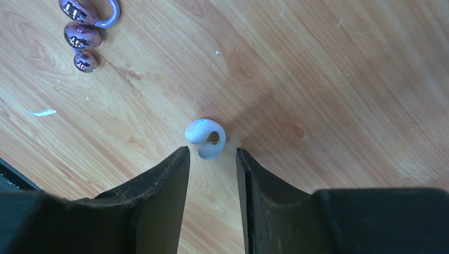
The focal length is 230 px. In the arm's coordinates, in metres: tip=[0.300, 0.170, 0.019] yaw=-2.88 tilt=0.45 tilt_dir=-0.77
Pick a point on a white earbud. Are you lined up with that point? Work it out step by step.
White earbud: pixel (203, 126)
Spot straight below the gripper: (213, 153)
Offset right in the picture ≈ -0.005 m
Offset up in the picture ≈ 0.020 m
Picture right, in the arm's axes = (cos(yaw), sin(yaw)) = (cos(-2.88), sin(-2.88)) = (-0.966, -0.259)
Picture up, in the arm's axes = (-sin(yaw), cos(yaw)) = (0.259, -0.966)
Move = offset right · picture right + offset up · picture up = -0.005 · (-0.966, -0.259) + 0.020 · (0.259, -0.966) = (0.010, -0.018) m
New position = tip + move = (0.300, 0.170) + (0.010, -0.018) = (0.310, 0.152) m
Distance to move = √(0.010² + (-0.018)²) = 0.021 m
Lined up (within 0.02 m)? 0.021 ≥ 0.02, so no
